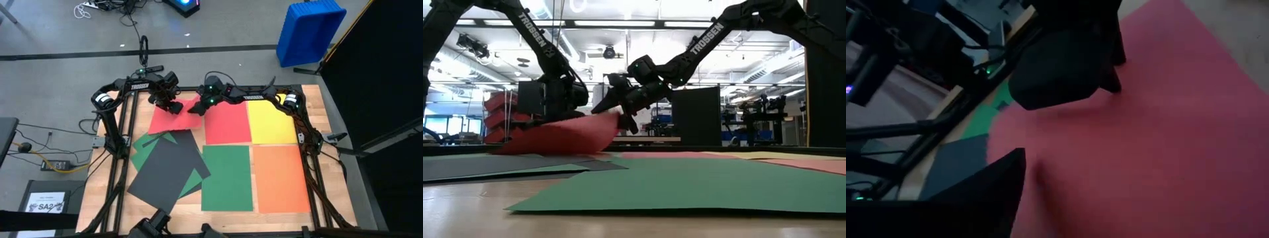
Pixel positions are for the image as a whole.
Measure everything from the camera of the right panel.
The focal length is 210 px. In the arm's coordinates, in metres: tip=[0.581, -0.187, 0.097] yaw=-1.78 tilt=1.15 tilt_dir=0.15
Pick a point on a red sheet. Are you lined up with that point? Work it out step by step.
Red sheet: pixel (1163, 132)
Where the gripper would land if lowered vertically: (1139, 197)
Offset right in the picture ≈ 0.031 m
Offset up in the picture ≈ 0.045 m
Picture right, in the arm's axes = (cos(yaw), sin(yaw)) = (cos(-1.78), sin(-1.78)) = (-0.208, -0.978)
Picture up, in the arm's axes = (-sin(yaw), cos(yaw)) = (0.978, -0.208)
Move = offset right × picture right + offset up × picture up = 0.031 × (-0.208, -0.978) + 0.045 × (0.978, -0.208) = (0.038, -0.040) m
Target = tip + move = (0.581, -0.187) + (0.038, -0.040) = (0.619, -0.227) m
Length of the move = √(0.038² + (-0.040)²) = 0.055 m
Lined up (within 0.02 m)? 0.055 ≥ 0.02, so no
